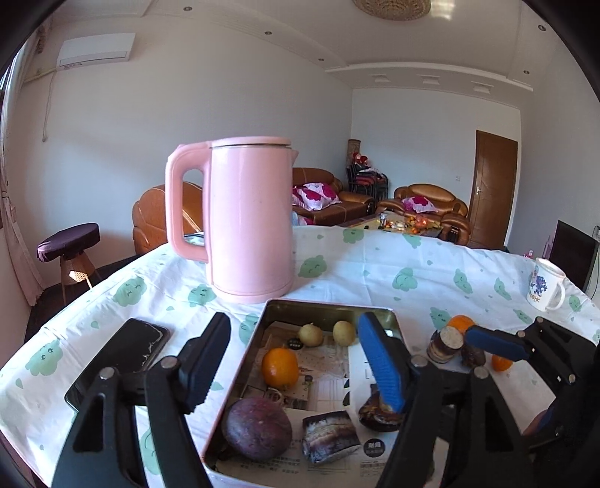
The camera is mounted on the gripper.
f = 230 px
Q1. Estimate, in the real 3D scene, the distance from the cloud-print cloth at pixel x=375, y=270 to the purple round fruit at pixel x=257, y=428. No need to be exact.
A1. 353 millimeters

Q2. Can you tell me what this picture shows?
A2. A living room seen over a table with a patterned cloth, where a pink kettle stands behind a tray of fruit and other items, with robot grippers in the foreground.

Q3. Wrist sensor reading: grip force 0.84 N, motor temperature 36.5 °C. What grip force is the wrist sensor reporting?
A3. The grip force is 0.84 N.

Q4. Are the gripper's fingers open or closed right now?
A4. The gripper looks open.

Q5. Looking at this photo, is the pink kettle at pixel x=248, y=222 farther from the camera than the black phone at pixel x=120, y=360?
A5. yes

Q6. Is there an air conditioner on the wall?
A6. Yes, at the upper left.

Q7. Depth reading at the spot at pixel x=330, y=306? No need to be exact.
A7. 255 millimeters

